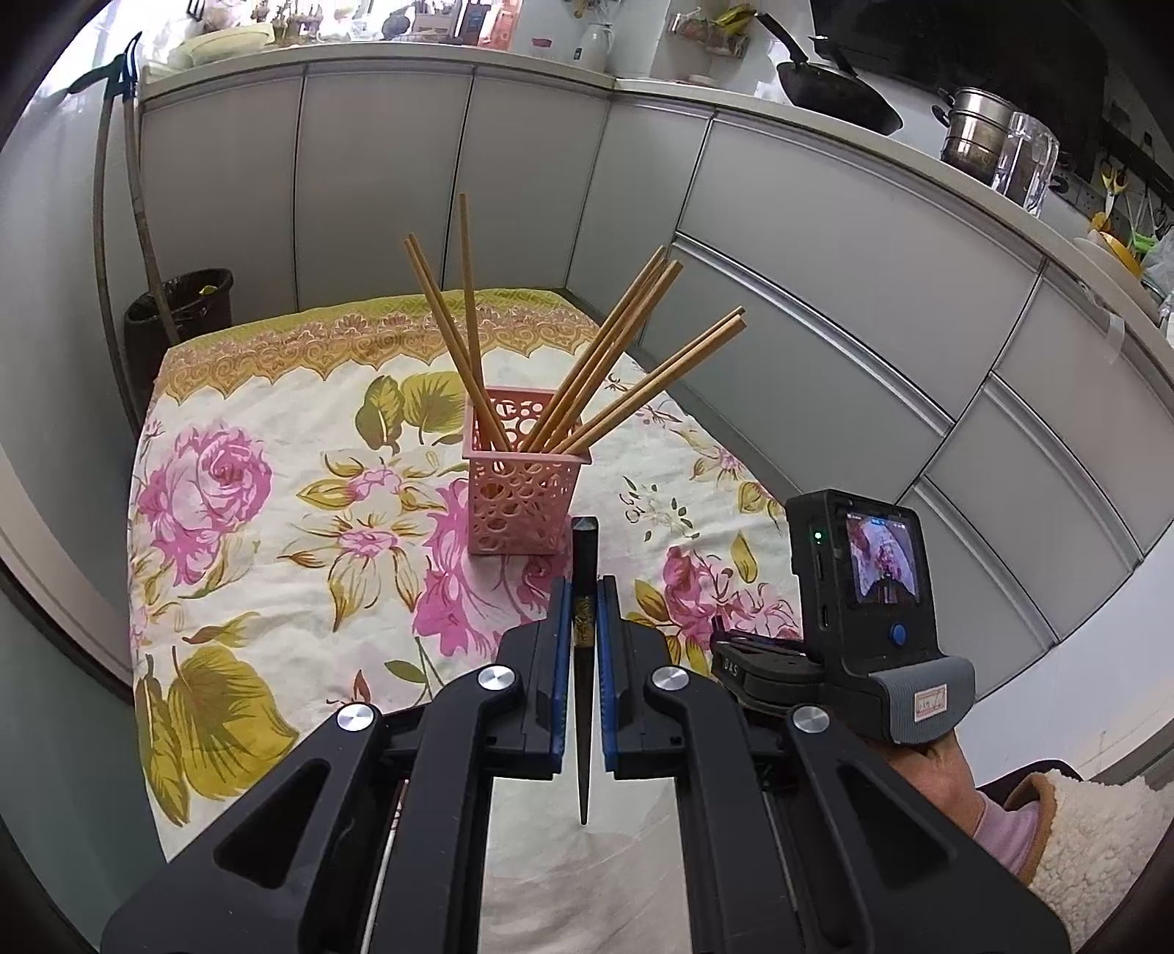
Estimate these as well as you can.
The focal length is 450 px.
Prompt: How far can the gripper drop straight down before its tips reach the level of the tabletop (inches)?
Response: 6.3

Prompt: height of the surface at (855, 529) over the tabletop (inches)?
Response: 6.4

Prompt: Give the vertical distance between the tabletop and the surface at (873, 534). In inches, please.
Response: 6.4

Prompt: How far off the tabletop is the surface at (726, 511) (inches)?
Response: 0.0

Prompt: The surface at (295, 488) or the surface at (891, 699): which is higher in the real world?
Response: surface at (891, 699)

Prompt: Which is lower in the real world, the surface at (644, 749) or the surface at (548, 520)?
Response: surface at (548, 520)

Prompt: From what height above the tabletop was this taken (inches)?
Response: 10.7

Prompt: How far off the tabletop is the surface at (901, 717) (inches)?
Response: 6.4

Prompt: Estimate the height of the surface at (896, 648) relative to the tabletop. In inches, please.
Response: 5.9

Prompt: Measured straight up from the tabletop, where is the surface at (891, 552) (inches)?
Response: 6.3

